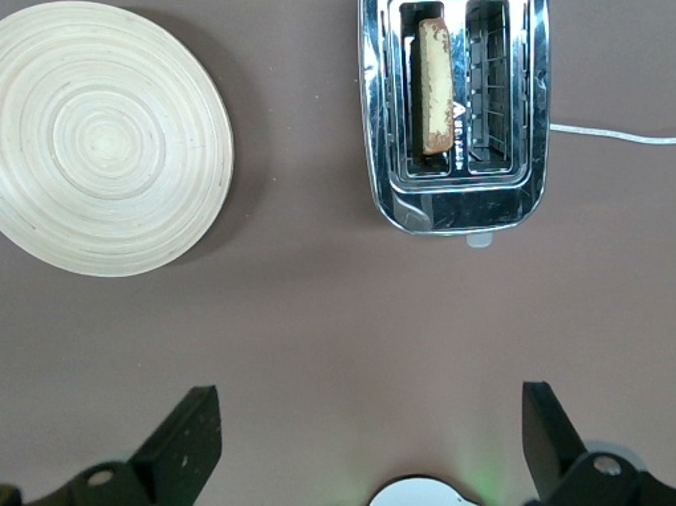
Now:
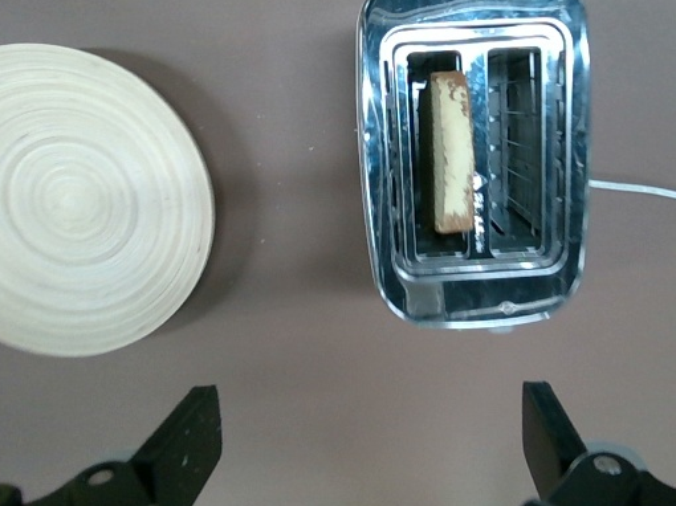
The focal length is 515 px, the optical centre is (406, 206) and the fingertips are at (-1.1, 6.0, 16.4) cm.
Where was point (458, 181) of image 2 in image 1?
[440, 104]
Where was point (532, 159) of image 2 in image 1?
[505, 97]
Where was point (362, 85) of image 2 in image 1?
[363, 30]
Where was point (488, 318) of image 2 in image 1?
[467, 226]
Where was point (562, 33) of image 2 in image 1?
out of view
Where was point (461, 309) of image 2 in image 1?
[445, 219]
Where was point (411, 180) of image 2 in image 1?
[403, 112]
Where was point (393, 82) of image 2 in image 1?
[388, 28]
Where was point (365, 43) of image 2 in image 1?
out of view
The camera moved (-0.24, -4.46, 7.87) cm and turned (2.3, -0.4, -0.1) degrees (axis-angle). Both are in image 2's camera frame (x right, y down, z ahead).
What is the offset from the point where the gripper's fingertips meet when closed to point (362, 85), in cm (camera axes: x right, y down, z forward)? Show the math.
Same point in image 1: (363, 30)
Lens distortion: small
Corrected for the turn = (363, 30) rotated by (-2.3, 0.4, 0.1) degrees = (367, 53)
Shift in y = 53 - 85 = -32 px
Pixels from centre = 53 - 206 = -153 px
Depth = (focal length * move down - pixels from centre * move ahead) / shift = (515 * (-4.46) - (-153) * 7.87) / (-32) = (-2296.9 - (-1204.11)) / (-32) = -1092.79 / (-32) = 34.1 cm
Right of the camera = (x - centre x) * depth / focal length = (362 - 406) * 34.1 / 515 = -2.9 cm
Down from the camera = (y - centre y) * depth / focal length = (85 - 206) * 34.1 / 515 = -8.0 cm
Offset = (right, down, depth) - fingertips = (-2.9, -8.0, 34.1) - (-1.1, 6.0, 16.4) = (-1.8, -14.0, 17.7) cm
Between the fingers? no
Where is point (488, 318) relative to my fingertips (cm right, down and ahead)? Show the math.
Same point in image 1: (467, 226)
Lens distortion: small
Corrected for the turn = (467, 226) rotated by (-2.3, 0.4, 0.1) degrees = (471, 247)
Shift in y = 247 - 318 = -71 px
Pixels from centre = 247 - 206 = 41 px
Depth = (focal length * move down - pixels from centre * move ahead) / shift = (515 * (-4.46) - 41 * 7.87) / (-71) = (-2296.9 - 322.67) / (-71) = -2619.57 / (-71) = 36.9 cm
Right of the camera = (x - centre x) * depth / focal length = (488 - 406) * 36.9 / 515 = 5.9 cm
Down from the camera = (y - centre y) * depth / focal length = (318 - 206) * 36.9 / 515 = 8.0 cm
Offset = (right, down, depth) - fingertips = (5.9, 8.0, 36.9) - (-1.1, 6.0, 16.4) = (7.0, 2.0, 20.5) cm
Between the fingers? no
